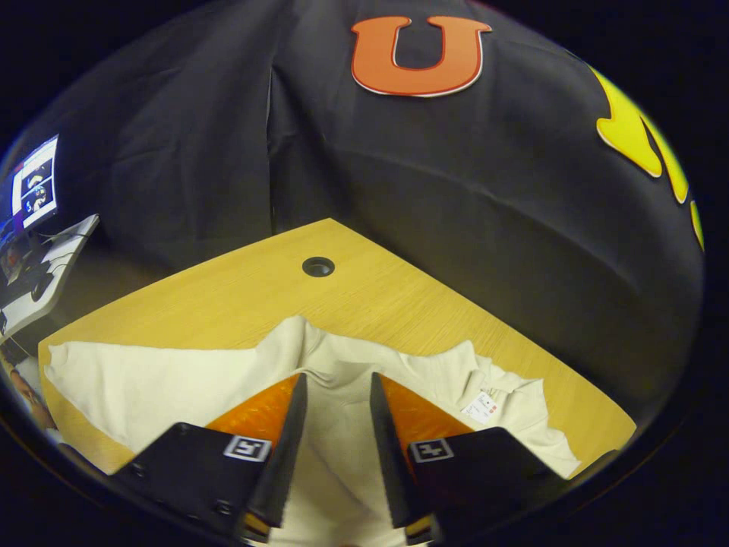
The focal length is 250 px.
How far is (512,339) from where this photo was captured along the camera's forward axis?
0.315m

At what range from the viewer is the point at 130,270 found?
0.616 m

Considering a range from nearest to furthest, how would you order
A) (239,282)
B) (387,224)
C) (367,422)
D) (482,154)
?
(367,422) < (482,154) < (239,282) < (387,224)

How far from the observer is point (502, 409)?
198mm

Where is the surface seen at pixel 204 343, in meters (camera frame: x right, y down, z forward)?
(-0.194, 0.098, 0.241)

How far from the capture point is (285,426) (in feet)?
0.263

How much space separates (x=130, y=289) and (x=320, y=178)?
91.9 centimetres

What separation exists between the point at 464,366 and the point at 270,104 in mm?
832

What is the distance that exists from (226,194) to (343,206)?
40.1 centimetres

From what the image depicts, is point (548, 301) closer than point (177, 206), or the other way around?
point (548, 301)

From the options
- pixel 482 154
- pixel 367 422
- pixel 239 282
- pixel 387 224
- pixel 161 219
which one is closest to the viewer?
pixel 367 422

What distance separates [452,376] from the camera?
243 mm

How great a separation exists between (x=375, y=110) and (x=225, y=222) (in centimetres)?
59.5

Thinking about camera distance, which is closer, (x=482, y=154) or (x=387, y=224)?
(x=482, y=154)

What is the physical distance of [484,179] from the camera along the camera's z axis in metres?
0.298

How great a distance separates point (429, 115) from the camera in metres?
0.300

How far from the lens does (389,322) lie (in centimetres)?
32.1

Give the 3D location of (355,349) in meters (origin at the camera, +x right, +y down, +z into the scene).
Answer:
(-0.009, 0.098, 0.267)

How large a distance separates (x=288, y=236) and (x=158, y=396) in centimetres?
40.7

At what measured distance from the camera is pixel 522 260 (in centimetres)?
30.5

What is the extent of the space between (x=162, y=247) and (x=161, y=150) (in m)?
0.388

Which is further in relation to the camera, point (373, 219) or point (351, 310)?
point (373, 219)

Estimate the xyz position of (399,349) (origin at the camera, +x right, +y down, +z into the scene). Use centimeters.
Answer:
(4.4, 10.5, 28.4)
